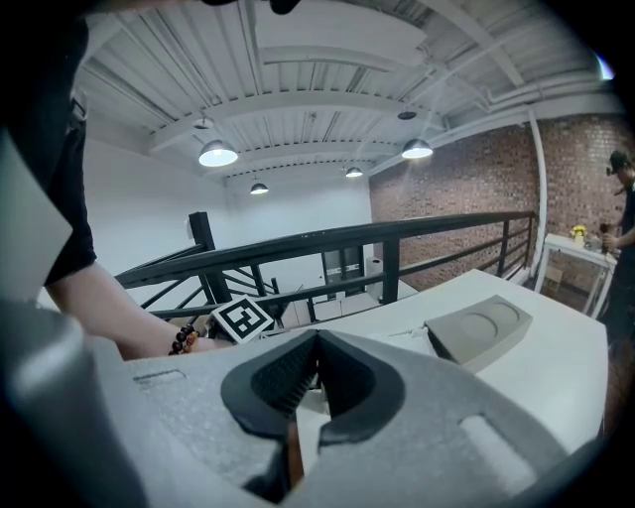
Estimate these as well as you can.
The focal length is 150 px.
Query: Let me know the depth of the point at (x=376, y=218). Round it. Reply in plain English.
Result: Along the camera's viewing axis, the point at (x=376, y=218) is 540 centimeters out.
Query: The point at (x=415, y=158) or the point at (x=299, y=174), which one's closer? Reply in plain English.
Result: The point at (x=299, y=174) and the point at (x=415, y=158) differ in depth, and the closer of them is the point at (x=415, y=158).
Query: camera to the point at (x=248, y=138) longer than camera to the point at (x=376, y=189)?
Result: Nope.
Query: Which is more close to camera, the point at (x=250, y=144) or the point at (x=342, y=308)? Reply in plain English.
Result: When the point at (x=250, y=144) and the point at (x=342, y=308) are compared by distance to the camera, the closer is the point at (x=250, y=144).
